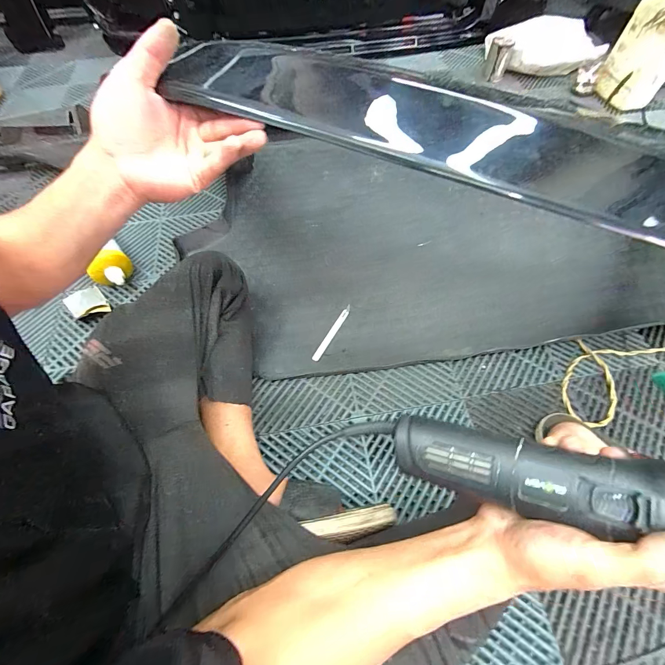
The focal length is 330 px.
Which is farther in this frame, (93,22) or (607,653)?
(93,22)

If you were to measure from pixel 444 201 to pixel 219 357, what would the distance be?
666 millimetres

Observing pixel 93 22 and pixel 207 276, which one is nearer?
pixel 207 276

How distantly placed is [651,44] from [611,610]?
4.494 ft

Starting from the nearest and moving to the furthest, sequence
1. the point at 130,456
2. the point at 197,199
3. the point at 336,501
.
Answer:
the point at 130,456 → the point at 336,501 → the point at 197,199

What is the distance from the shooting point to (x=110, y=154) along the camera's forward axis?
0.897 ft

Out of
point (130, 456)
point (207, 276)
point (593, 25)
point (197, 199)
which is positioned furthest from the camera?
point (593, 25)

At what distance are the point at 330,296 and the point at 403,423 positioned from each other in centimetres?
41.8

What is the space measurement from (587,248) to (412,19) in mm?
1191

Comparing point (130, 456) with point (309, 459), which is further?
point (309, 459)

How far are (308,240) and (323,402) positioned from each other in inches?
15.57

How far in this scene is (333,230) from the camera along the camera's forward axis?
805mm

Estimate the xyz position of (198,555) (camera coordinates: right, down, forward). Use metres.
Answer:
(-0.142, 0.236, 0.346)

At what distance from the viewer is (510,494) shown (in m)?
0.260

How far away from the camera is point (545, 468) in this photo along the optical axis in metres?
0.253

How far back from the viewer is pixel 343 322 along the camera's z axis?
0.674 metres

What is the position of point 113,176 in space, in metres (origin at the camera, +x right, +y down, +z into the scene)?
(-0.188, -0.134, 0.281)

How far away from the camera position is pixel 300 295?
0.699 meters

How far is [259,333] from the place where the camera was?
0.671 m

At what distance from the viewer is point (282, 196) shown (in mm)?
871

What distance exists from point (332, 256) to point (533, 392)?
0.495 meters

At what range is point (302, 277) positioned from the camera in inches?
28.48

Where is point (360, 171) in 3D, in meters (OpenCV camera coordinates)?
(0.075, -0.439, 0.893)
